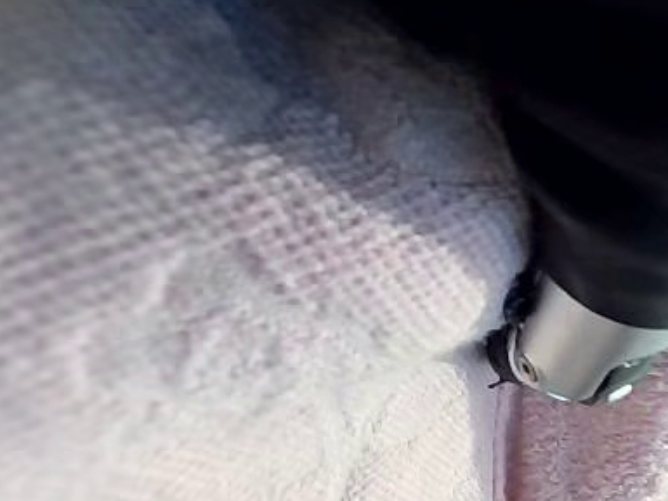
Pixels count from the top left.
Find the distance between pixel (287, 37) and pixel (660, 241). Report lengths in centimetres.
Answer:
About 5.3 centimeters
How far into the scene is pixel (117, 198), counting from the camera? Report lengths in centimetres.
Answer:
About 6.3 centimeters
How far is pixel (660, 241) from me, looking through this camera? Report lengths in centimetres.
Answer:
About 5.7 centimeters
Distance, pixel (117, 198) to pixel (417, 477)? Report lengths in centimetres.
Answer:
About 6.5 centimeters
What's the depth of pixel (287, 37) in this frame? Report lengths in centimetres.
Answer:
About 6.8 centimeters
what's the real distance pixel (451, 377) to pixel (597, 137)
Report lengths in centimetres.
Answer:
About 4.9 centimeters
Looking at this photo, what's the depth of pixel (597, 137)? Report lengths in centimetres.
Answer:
About 5.7 centimeters
